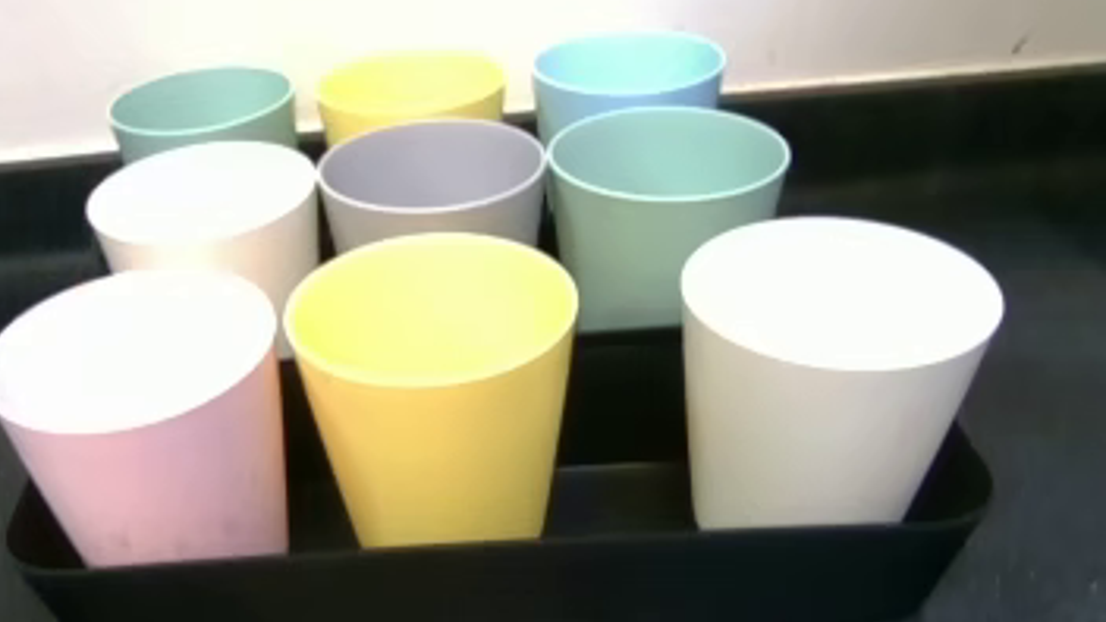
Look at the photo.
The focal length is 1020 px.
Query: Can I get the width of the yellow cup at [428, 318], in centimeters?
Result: About 6.5 centimeters.
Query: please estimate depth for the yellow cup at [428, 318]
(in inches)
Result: About 11.6 inches.
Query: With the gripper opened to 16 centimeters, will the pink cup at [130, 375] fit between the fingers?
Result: Yep.
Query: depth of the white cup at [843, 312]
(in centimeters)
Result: About 27.4 centimeters.
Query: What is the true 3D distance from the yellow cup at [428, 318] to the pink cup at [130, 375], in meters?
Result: About 0.085 meters.
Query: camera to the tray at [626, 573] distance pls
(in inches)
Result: About 10.5 inches.
